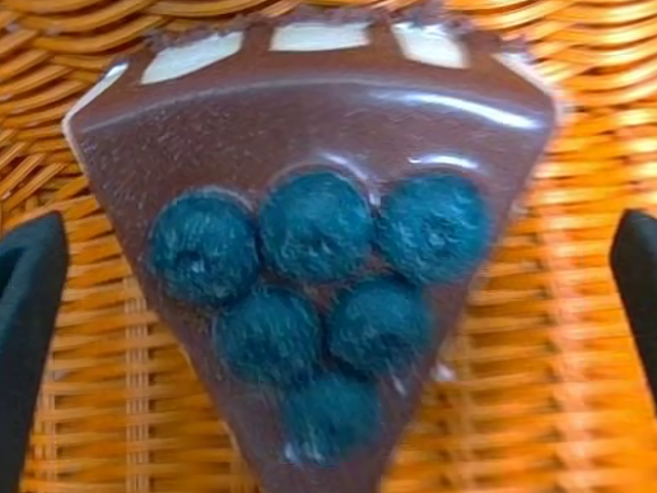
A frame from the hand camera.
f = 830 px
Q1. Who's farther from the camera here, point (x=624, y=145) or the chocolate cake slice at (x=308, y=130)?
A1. point (x=624, y=145)

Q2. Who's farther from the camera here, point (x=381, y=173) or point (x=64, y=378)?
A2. point (x=64, y=378)

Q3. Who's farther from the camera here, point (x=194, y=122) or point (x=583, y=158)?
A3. point (x=583, y=158)

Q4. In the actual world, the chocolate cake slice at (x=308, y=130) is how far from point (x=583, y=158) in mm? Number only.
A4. 86

